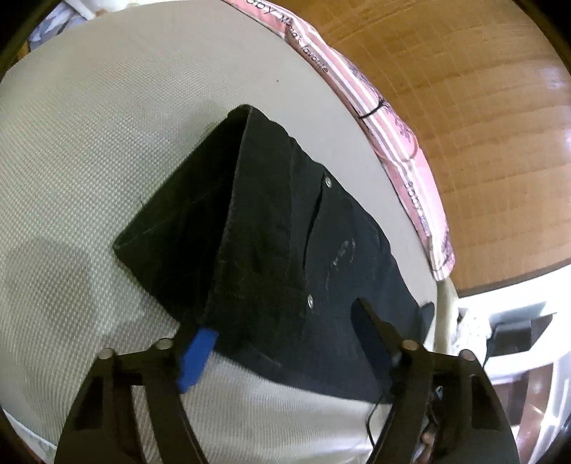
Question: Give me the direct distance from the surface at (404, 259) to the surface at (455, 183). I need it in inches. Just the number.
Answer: 15.5

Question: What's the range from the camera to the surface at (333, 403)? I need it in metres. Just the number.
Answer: 0.213

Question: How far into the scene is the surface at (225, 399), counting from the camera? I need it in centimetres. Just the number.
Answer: 13.4

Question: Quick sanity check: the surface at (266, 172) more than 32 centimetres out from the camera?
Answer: No.

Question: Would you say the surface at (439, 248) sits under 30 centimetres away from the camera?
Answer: No.

